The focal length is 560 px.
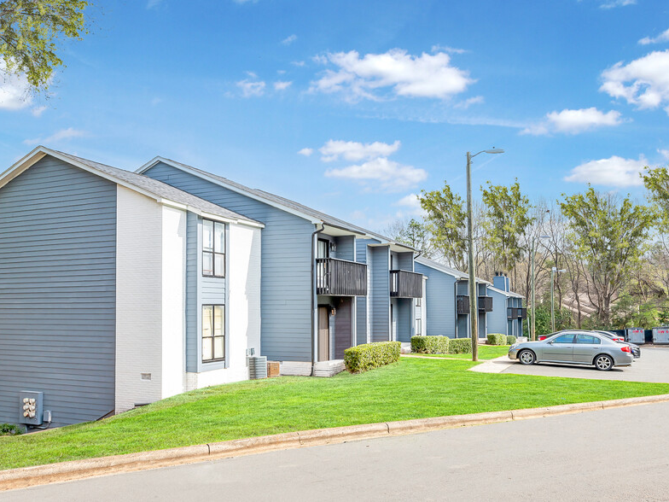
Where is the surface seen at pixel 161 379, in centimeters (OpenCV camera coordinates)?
(-482, 358, 1560)

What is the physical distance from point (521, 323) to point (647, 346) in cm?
1489

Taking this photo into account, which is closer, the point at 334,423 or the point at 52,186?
the point at 334,423

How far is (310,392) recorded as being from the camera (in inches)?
554

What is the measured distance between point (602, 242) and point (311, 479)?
52.6 meters

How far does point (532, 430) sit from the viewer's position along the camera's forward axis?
1004cm

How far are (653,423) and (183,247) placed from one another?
42.2 feet

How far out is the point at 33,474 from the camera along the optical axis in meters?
7.30

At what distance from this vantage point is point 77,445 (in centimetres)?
899

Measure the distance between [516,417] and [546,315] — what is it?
47527 millimetres

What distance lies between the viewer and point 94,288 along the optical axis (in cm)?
1698

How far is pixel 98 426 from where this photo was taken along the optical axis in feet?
39.8

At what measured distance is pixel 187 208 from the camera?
1675 cm

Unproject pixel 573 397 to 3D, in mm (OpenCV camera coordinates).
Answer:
(5629, 3454, 13129)

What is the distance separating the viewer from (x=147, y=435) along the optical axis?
9.53 metres

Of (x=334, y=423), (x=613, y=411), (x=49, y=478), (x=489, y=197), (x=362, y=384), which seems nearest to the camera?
(x=49, y=478)

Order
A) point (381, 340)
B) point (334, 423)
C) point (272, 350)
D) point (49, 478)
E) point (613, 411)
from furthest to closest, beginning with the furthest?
point (381, 340) → point (272, 350) → point (613, 411) → point (334, 423) → point (49, 478)

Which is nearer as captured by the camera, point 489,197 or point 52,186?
point 52,186

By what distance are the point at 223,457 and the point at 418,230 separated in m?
59.8

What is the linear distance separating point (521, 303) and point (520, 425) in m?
51.6

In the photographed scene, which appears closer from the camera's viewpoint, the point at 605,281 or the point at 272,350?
the point at 272,350

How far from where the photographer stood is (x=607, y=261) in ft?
173

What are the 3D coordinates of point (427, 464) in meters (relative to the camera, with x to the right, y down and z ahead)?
(1.29, 2.95, 7.68)
